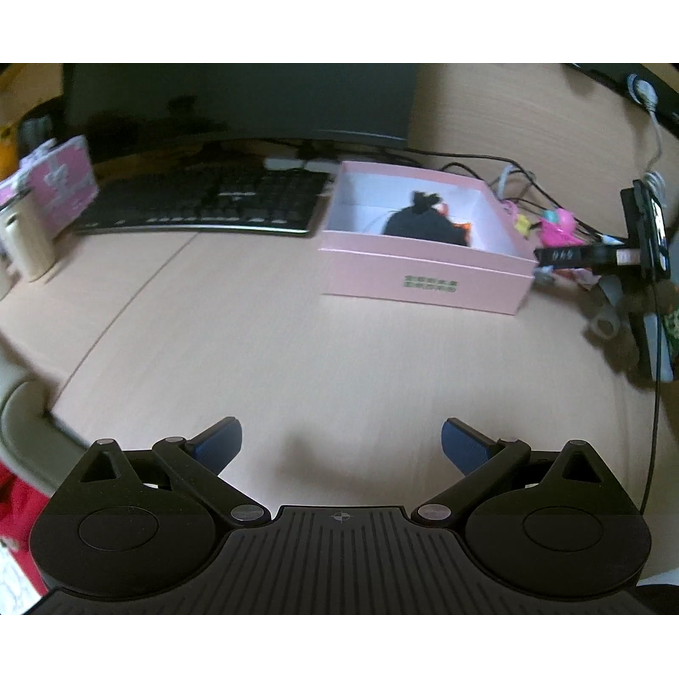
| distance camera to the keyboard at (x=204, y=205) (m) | 0.364 |
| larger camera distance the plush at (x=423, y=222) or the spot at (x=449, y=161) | spot at (x=449, y=161) |
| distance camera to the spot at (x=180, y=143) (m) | 0.411 |
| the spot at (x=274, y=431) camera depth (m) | 0.211 |
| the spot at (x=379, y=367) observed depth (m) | 0.248 |
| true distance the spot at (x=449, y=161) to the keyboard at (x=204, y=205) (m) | 0.394 |
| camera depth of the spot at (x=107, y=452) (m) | 0.075 |
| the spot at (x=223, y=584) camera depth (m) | 0.039 |
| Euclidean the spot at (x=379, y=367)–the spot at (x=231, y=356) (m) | 0.119 |
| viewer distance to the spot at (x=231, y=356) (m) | 0.249 |
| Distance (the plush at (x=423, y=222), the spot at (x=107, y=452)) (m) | 0.273 |
